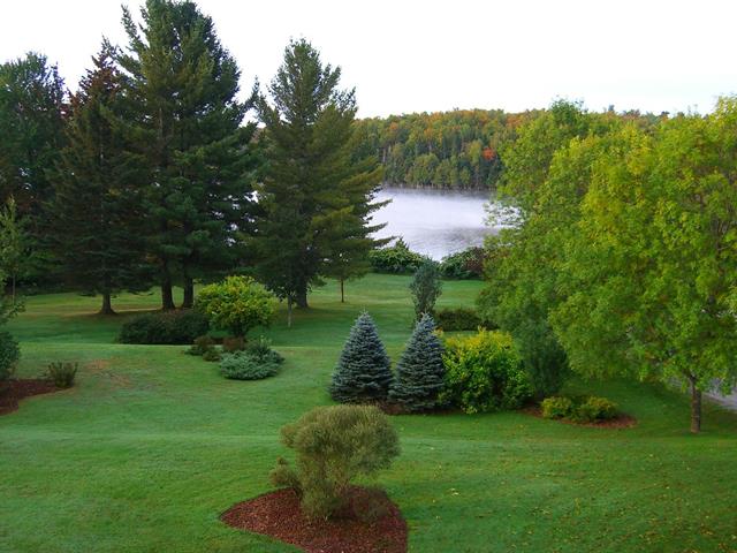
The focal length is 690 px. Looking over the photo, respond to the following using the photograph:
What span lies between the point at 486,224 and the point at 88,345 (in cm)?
1645

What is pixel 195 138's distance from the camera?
3481 cm

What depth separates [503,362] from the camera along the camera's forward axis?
19.4 metres

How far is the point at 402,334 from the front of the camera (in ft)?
101

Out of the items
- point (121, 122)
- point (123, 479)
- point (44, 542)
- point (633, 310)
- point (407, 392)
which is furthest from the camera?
point (121, 122)

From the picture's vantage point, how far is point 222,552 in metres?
9.22

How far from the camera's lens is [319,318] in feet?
115

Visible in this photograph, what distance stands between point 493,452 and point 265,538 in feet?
18.3

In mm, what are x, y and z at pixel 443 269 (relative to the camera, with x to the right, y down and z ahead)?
(5869, -582, 53969)

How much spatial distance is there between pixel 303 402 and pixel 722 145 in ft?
39.7

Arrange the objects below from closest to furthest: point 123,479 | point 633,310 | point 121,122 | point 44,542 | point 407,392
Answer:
point 44,542
point 123,479
point 633,310
point 407,392
point 121,122

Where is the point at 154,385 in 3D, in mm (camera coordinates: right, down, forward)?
(-6164, 3140, 20016)

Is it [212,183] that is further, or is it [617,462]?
[212,183]

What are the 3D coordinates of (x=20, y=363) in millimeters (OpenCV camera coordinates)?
(-10570, 2638, 21047)

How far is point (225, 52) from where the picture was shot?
37594 mm

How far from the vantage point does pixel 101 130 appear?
33969 millimetres

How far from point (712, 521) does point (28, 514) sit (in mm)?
9995

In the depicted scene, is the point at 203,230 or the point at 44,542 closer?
the point at 44,542

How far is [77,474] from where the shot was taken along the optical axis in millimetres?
11906

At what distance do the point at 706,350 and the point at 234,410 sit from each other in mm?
11347

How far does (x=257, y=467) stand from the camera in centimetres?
1230

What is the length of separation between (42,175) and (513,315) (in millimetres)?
34522

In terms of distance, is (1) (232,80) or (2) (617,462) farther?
(1) (232,80)
